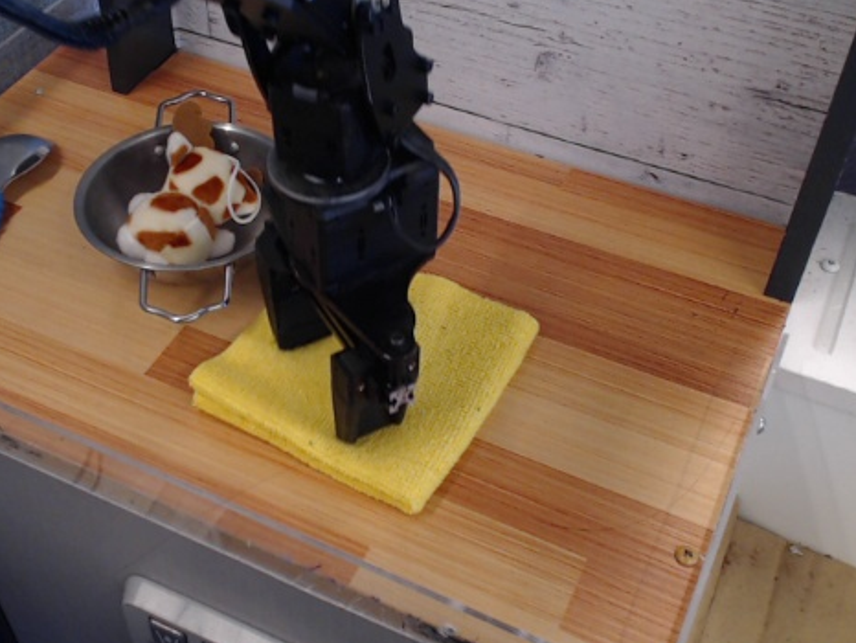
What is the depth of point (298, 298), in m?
0.44
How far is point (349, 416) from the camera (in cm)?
39.3
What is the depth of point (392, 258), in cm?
38.7
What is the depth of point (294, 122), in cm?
34.3
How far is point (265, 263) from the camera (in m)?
0.42
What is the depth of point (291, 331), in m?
0.45
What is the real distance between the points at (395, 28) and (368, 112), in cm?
2.9
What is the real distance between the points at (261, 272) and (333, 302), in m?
0.06
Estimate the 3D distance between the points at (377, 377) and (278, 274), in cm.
6.7
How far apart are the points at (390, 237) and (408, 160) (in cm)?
3.0
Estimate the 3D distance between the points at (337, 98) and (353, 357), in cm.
9.4
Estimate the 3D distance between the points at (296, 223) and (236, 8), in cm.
8.2
